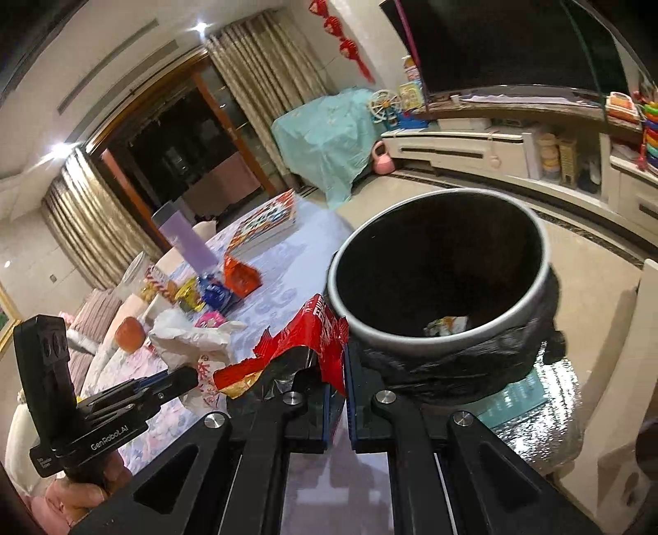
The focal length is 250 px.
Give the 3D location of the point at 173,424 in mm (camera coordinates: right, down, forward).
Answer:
(-200, 176, 232)

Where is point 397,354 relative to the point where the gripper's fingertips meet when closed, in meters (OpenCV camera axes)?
(0.038, 0.007, 0.019)

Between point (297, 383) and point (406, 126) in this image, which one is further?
point (406, 126)

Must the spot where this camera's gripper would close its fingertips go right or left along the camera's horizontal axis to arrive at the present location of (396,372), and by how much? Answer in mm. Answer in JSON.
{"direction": "right", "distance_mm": 38}

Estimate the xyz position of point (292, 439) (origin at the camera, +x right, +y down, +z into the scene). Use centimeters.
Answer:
(-1.2, 4.5, 6.3)

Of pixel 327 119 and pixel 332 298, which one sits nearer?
pixel 332 298

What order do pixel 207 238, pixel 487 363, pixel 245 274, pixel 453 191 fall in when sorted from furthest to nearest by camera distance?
pixel 207 238 > pixel 245 274 > pixel 453 191 > pixel 487 363

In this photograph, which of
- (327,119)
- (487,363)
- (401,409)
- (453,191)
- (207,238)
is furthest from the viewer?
(207,238)

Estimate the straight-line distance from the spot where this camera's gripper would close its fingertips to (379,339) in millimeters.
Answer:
41

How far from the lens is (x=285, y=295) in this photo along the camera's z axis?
0.29m

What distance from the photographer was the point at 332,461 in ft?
0.45

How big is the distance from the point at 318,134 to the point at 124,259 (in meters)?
2.46

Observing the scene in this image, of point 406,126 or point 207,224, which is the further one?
point 207,224

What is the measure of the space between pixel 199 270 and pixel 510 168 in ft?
4.13

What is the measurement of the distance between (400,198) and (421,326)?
1333 millimetres

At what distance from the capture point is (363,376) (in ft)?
0.29

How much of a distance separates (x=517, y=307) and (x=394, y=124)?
1.90 meters

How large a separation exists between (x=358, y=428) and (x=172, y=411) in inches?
12.47

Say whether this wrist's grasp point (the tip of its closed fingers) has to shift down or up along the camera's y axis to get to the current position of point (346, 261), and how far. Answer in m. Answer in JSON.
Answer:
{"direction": "up", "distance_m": 0.059}

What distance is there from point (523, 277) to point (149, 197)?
13.131ft

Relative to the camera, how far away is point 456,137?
1.03 metres

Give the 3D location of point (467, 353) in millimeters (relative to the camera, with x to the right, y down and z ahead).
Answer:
(76, 40, 126)

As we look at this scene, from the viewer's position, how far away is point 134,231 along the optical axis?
6.914 ft

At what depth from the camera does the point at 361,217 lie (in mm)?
1524

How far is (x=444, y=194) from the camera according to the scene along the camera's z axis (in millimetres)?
251

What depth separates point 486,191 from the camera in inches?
8.48

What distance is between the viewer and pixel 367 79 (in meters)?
1.60
